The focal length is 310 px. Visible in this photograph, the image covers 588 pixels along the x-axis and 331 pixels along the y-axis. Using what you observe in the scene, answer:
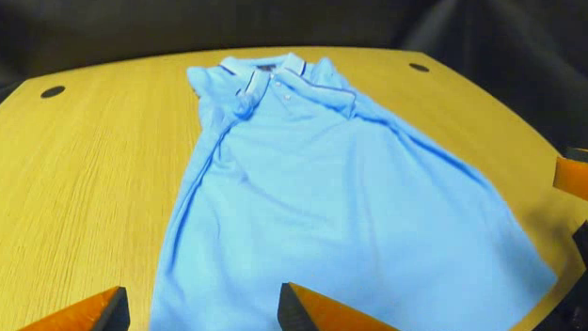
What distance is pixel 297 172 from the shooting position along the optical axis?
31.4 centimetres

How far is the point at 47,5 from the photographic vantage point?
1.189ft

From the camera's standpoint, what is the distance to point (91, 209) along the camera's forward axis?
0.238m

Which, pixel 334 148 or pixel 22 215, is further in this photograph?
pixel 334 148

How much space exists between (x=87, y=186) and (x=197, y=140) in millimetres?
142

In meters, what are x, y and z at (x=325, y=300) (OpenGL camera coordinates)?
(0.019, -0.071, -0.130)

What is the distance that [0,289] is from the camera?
14.1cm

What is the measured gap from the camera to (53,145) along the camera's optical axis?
30.2 cm

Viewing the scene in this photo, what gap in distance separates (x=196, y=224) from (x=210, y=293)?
74mm

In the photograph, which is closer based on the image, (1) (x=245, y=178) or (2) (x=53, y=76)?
(1) (x=245, y=178)

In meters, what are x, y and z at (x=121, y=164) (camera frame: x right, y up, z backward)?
(-0.189, 0.002, -0.293)

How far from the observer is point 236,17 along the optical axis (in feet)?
1.889

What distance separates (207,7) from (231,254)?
565mm

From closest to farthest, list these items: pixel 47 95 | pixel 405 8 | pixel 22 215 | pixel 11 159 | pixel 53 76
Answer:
pixel 22 215, pixel 11 159, pixel 47 95, pixel 53 76, pixel 405 8

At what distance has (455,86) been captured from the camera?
62.2 cm

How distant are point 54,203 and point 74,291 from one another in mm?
121

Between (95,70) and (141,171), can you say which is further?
(95,70)

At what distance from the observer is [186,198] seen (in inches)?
10.21

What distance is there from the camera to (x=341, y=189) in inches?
11.90

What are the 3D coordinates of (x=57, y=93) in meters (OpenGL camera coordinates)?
(-0.427, 0.161, -0.417)

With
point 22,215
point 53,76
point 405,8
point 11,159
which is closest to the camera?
point 22,215

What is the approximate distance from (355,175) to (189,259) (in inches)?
7.64

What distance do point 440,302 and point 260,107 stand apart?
347mm
